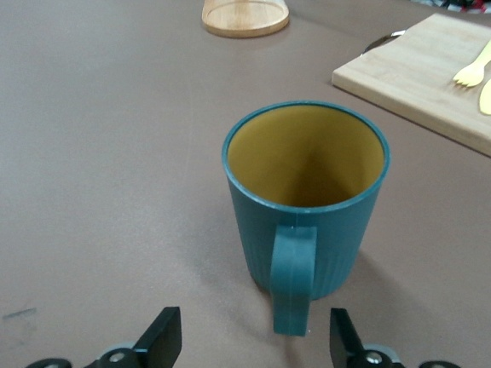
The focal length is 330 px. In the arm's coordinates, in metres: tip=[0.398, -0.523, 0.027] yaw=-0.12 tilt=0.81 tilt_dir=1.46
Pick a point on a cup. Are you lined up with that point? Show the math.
Cup: at (305, 162)
Going straight down, the gripper lands at: (259, 356)
Offset right in the image ≈ 0.032 m
Offset up in the image ≈ 0.105 m
Image right, in the arm's axes = (cos(yaw), sin(yaw)) = (cos(-0.12), sin(-0.12)) = (0.993, -0.120)
Image up, in the arm's axes = (-sin(yaw), cos(yaw)) = (0.120, 0.993)
Move = offset right * image right + offset up * image up = 0.032 * (0.993, -0.120) + 0.105 * (0.120, 0.993) = (0.044, 0.100) m
New position = tip + move = (0.398, -0.523) + (0.044, 0.100) = (0.442, -0.423) m
Distance to move = sqrt(0.044^2 + 0.100^2) = 0.109 m
Lined up (within 0.02 m)? 0.109 >= 0.02, so no
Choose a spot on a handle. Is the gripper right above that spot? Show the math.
Handle: at (294, 249)
Going straight down, the gripper lands at: (259, 356)
Offset right in the image ≈ 0.019 m
Offset up in the image ≈ 0.015 m
Image right, in the arm's axes = (cos(yaw), sin(yaw)) = (cos(-0.12), sin(-0.12)) = (0.993, -0.120)
Image up, in the arm's axes = (-sin(yaw), cos(yaw)) = (0.120, 0.993)
Move = offset right * image right + offset up * image up = 0.019 * (0.993, -0.120) + 0.015 * (0.120, 0.993) = (0.021, 0.013) m
New position = tip + move = (0.398, -0.523) + (0.021, 0.013) = (0.419, -0.510) m
Distance to move = sqrt(0.021^2 + 0.013^2) = 0.025 m
Lined up (within 0.02 m)? 0.025 >= 0.02, so no
